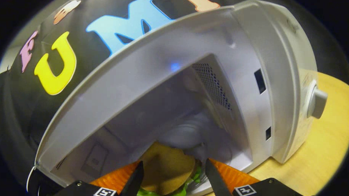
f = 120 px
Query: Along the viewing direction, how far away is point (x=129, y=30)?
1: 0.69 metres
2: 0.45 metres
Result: 2: 0.45 metres
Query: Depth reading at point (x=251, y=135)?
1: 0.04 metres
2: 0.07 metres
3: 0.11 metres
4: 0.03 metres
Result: 3: 0.11 metres
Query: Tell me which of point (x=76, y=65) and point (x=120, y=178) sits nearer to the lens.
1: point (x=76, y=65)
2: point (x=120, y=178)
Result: 2: point (x=120, y=178)
